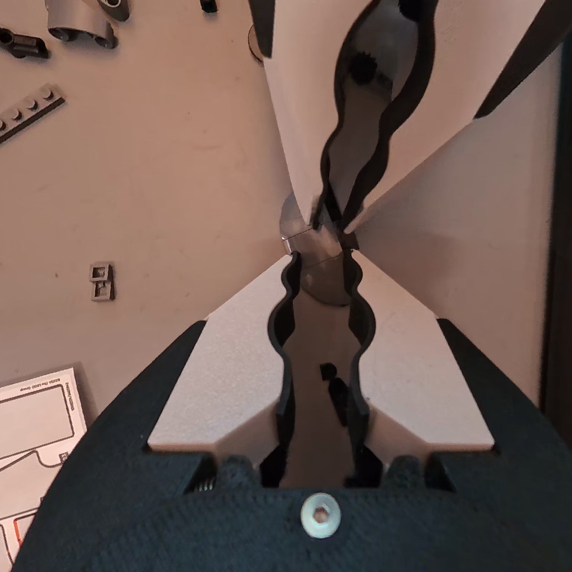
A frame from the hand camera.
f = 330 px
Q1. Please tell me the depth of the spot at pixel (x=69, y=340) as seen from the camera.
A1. roughly 6.3in

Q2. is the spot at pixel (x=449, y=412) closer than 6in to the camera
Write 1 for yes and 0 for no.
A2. 1

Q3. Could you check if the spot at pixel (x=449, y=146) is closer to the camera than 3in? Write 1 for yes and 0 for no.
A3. 0

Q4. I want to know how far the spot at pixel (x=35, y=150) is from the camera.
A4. roughly 6.4in

